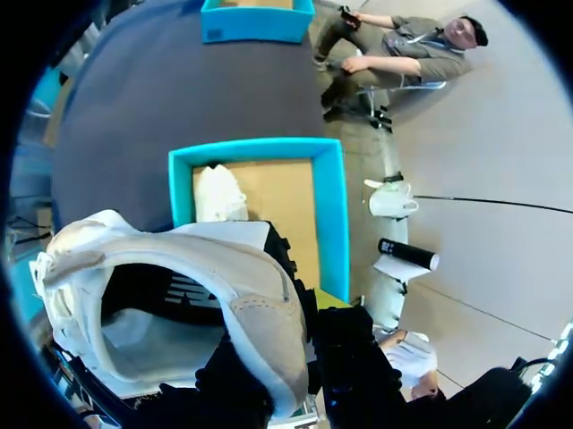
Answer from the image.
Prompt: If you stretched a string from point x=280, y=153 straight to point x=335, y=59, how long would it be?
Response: 141.8 centimeters.

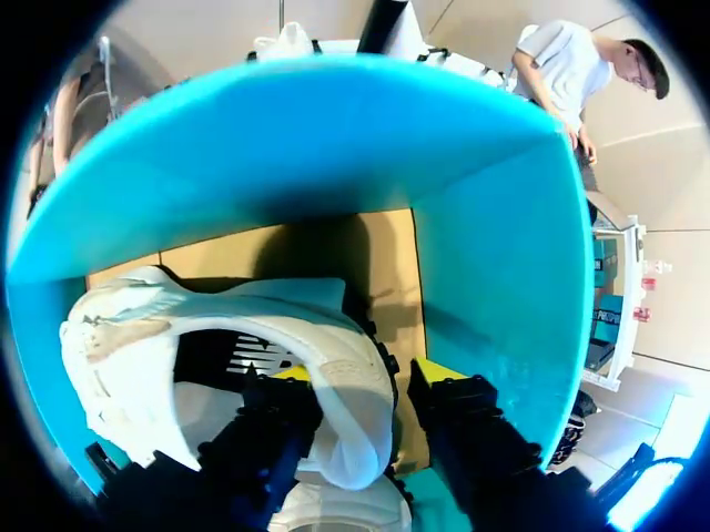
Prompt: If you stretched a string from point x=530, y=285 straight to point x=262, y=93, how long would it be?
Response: 10.5 centimeters.

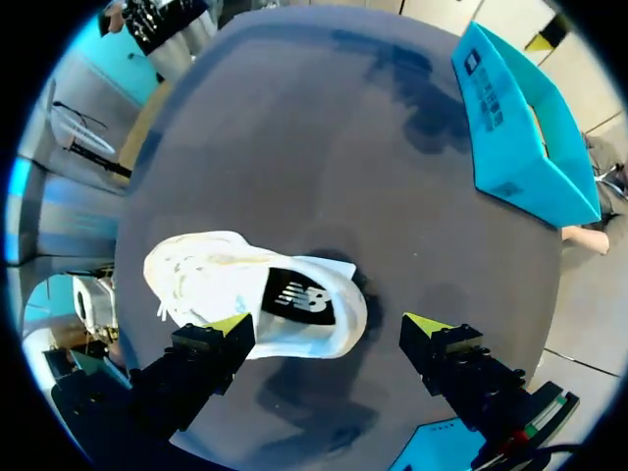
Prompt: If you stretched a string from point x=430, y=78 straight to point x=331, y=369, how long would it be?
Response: 52.5 centimeters.

